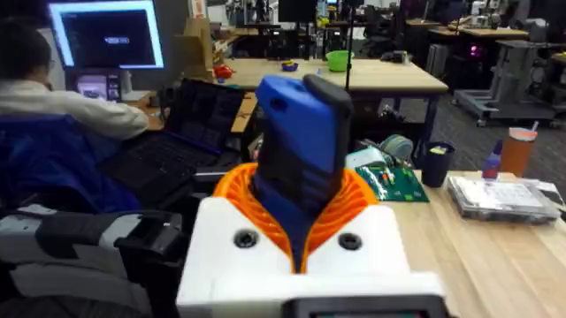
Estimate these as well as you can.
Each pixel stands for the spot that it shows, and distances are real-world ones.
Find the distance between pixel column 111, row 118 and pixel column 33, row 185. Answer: 0.37 metres
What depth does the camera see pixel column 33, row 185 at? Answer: 1.19 metres
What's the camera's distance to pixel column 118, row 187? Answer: 1.43 metres
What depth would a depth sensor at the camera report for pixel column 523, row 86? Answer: 3.73 metres
